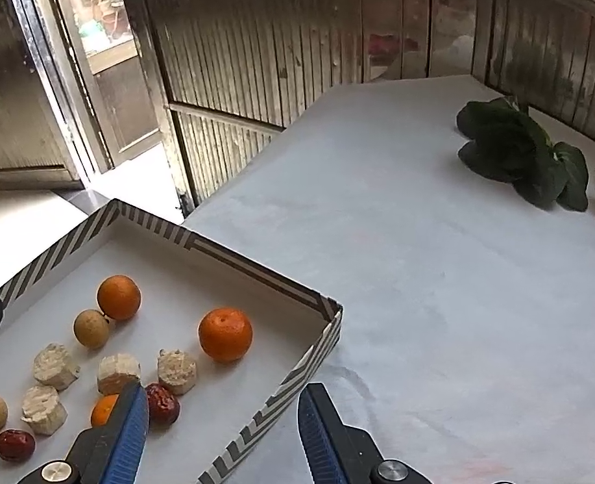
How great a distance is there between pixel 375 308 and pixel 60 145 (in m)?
1.89

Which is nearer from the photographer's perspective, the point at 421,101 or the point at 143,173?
the point at 421,101

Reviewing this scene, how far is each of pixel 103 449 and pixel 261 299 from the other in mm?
195

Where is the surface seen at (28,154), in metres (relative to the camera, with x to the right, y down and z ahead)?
(-1.393, -0.519, 1.754)

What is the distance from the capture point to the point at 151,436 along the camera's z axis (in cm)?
20.3

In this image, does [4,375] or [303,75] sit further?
[303,75]

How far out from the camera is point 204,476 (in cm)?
15.8

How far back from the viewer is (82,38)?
151.1cm

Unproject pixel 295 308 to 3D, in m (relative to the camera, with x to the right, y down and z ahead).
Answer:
(-0.001, 0.042, 0.255)

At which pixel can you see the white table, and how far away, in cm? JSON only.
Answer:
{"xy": [441, 300], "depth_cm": 27.9}

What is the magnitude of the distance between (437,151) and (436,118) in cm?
9.0

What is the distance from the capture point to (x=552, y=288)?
285 mm

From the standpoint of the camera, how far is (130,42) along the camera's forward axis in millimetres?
1724

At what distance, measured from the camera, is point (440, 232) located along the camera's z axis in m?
0.33

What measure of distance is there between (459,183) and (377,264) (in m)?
0.15

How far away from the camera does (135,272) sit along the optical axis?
11.81 inches

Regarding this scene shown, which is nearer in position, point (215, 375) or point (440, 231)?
point (215, 375)

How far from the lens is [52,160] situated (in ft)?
5.72
